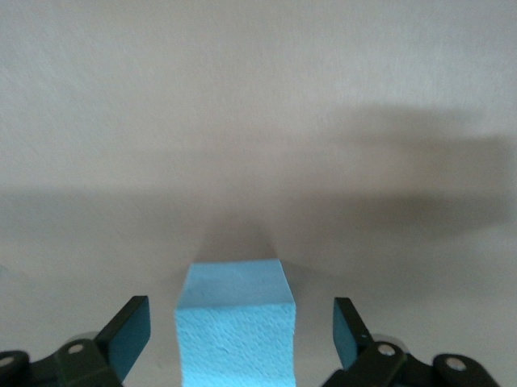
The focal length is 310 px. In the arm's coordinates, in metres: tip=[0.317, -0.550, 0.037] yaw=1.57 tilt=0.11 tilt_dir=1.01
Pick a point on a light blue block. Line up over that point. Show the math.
Light blue block: at (234, 323)
Spot straight below the gripper: (241, 315)
Error right in the image ≈ -0.003 m
Error up in the image ≈ 0.004 m
Image right, in the arm's axes = (cos(yaw), sin(yaw)) = (cos(1.57), sin(1.57)) = (0.001, 1.000)
Image up, in the arm's axes = (-sin(yaw), cos(yaw)) = (-1.000, 0.001)
Move = error right × image right + error up × image up = -0.003 × (0.001, 1.000) + 0.004 × (-1.000, 0.001) = (-0.004, -0.003) m
New position = tip + move = (0.317, -0.550) + (-0.004, -0.003) = (0.313, -0.553) m
Distance to move = √((-0.004)² + (-0.003)²) = 0.005 m
Lined up before moving (within 0.02 m)? 0.005 < 0.02, so yes
